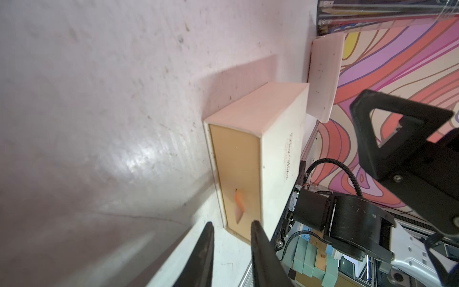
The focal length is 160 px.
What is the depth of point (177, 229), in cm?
9.0
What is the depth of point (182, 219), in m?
0.09
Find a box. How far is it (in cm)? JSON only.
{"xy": [255, 129], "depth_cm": 7.6}
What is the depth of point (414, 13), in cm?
20.0
